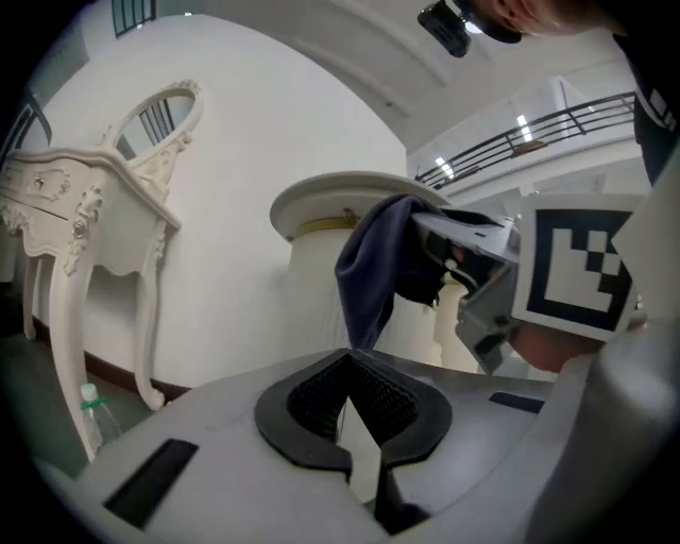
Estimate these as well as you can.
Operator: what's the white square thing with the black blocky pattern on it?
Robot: a printed fiducial marker
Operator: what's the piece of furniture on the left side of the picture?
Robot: it's an ornate cream vanity table with a mirror.
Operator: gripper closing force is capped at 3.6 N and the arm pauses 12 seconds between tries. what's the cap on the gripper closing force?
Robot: the closing force is capped at 3.6 N.
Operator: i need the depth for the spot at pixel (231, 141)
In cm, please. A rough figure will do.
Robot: 56 centimeters.
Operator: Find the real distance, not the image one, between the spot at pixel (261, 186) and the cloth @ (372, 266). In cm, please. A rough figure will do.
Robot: 74 centimeters.
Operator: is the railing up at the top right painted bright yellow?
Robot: no, that railing is dark, pretty much black.
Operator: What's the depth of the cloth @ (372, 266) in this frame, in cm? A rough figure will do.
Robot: 14 centimeters.
